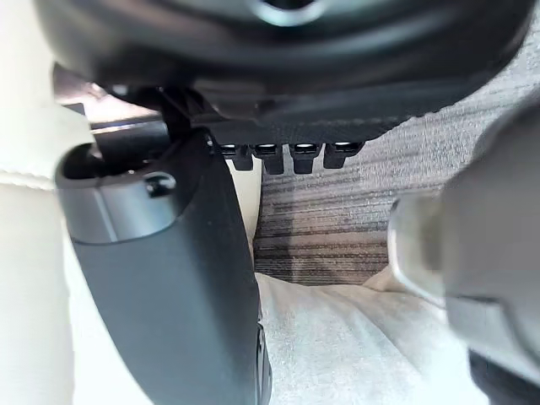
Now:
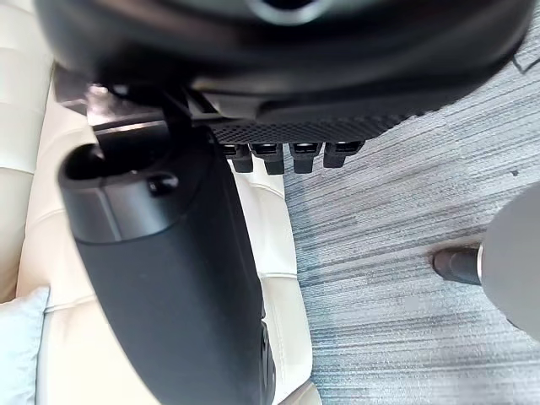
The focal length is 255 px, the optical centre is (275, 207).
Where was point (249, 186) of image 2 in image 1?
hidden
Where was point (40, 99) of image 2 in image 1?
out of view
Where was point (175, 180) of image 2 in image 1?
on the gripper
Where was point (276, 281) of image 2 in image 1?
hidden
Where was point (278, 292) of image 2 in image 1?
hidden
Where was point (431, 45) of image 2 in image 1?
on the gripper
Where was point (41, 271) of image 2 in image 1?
out of view
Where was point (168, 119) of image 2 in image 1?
on the gripper
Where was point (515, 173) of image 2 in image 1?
out of view
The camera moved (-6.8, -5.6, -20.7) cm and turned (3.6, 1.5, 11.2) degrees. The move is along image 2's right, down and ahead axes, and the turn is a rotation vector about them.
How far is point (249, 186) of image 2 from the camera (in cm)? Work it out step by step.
In image 1: hidden, so can't triangulate
Estimated depth ≈ 50.1 cm
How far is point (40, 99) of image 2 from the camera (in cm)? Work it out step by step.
In image 1: out of view, so can't triangulate
Estimated depth ≈ 73.1 cm
